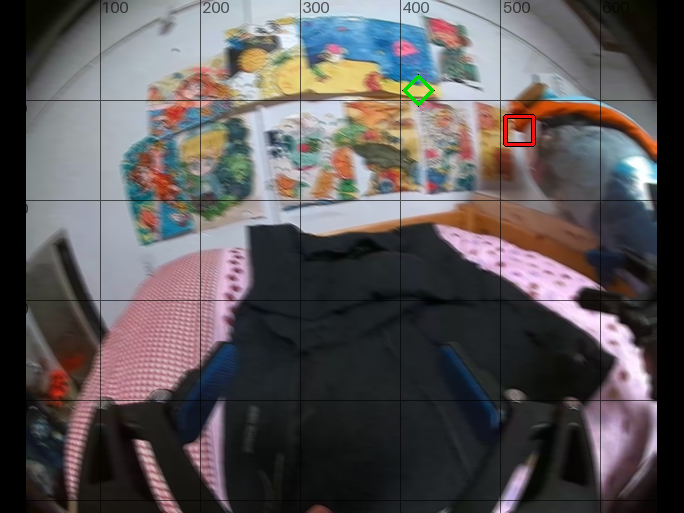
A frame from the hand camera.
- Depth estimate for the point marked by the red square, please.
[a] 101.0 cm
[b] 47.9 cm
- [b]
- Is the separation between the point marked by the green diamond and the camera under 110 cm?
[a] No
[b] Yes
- [b]
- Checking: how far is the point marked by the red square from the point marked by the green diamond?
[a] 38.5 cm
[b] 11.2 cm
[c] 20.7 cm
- [a]
